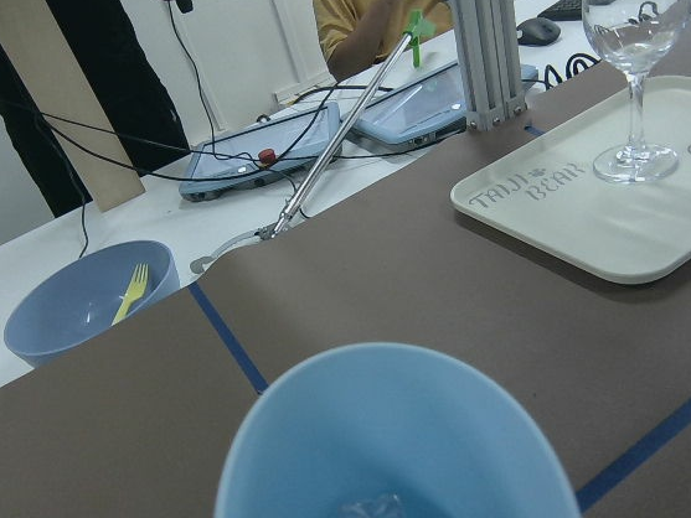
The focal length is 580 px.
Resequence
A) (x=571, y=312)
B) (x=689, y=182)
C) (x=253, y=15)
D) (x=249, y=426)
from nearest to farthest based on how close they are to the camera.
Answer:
(x=249, y=426) < (x=571, y=312) < (x=689, y=182) < (x=253, y=15)

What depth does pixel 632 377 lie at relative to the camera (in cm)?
34.6

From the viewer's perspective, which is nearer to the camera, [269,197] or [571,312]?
[571,312]

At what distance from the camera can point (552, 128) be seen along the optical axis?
633mm

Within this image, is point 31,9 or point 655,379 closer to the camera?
point 655,379

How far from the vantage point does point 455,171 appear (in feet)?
2.008

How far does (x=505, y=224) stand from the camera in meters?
0.486

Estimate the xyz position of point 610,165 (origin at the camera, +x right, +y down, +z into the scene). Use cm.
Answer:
(24.3, -8.6, 53.5)

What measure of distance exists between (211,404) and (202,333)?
0.091 m

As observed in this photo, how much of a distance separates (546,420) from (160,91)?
4.556 feet

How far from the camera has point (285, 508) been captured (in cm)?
18.5

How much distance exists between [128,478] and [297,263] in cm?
24.3

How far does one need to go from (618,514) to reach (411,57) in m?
1.161

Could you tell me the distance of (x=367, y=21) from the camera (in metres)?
1.602

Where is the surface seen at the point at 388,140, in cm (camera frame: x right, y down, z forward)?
(6.9, -18.9, 92.6)

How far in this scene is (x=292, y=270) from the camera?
54.4cm

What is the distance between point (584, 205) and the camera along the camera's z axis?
19.72 inches

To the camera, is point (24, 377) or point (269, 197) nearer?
point (24, 377)

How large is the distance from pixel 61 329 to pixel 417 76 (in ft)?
2.737

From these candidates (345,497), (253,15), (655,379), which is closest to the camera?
(345,497)

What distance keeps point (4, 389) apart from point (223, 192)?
0.545 meters

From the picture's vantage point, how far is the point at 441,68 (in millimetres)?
1136

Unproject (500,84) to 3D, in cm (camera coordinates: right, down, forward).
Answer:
(17.2, -19.4, 65.0)
